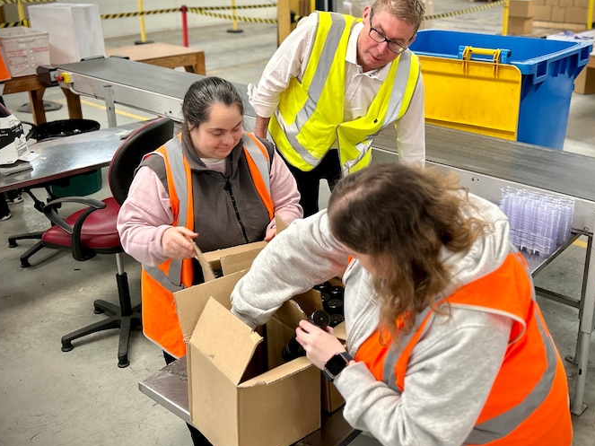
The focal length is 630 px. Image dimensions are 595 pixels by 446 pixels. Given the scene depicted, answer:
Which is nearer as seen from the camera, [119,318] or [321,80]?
[321,80]

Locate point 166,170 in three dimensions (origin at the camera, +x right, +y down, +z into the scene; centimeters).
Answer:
(-42, -17, 202)

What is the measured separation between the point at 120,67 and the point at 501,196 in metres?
3.42

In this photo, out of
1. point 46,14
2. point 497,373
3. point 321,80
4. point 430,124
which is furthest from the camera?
point 46,14

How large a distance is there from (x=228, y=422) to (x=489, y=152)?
81.9 inches

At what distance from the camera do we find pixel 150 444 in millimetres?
2621

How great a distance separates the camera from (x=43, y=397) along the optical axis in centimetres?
292

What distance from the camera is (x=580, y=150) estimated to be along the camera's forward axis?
18.6 feet

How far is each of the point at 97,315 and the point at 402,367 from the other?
2640 millimetres

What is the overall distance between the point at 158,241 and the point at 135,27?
10.9m

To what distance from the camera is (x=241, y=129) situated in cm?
209

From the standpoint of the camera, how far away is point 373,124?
8.60 feet

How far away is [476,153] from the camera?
3.03 metres

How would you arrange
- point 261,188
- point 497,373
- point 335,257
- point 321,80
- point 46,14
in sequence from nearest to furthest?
point 497,373 < point 335,257 < point 261,188 < point 321,80 < point 46,14

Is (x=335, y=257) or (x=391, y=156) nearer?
(x=335, y=257)

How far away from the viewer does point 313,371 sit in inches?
60.0

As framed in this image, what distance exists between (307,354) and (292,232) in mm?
294

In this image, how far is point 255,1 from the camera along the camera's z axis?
44.6ft

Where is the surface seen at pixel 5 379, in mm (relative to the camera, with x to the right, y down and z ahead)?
(-1382, 740, 3053)

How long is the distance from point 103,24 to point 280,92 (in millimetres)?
9709

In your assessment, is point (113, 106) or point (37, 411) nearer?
point (37, 411)

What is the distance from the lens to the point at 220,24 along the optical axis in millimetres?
13176

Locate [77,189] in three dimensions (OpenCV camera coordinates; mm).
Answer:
(-1566, -237, 4552)
